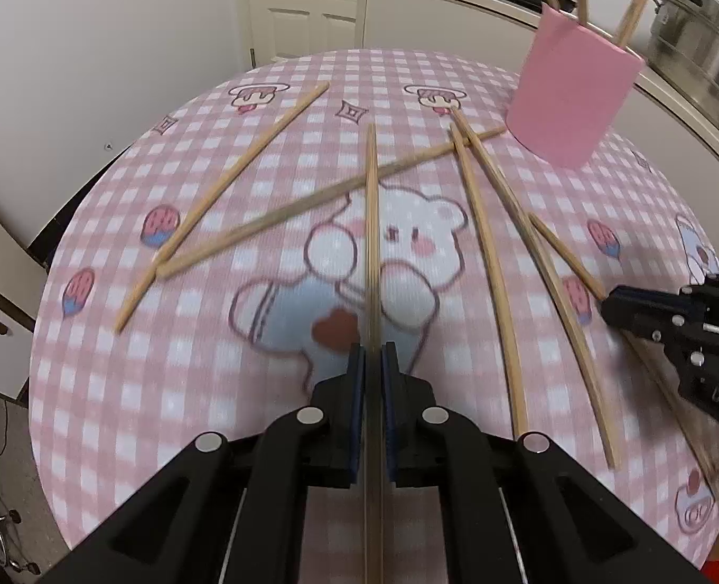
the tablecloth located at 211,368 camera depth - 0.126 m.
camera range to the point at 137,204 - 0.167 m.
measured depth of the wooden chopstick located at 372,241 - 0.159 m.
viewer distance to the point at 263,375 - 0.127 m.
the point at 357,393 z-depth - 0.090 m.
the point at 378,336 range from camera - 0.137 m.
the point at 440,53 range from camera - 0.287 m.
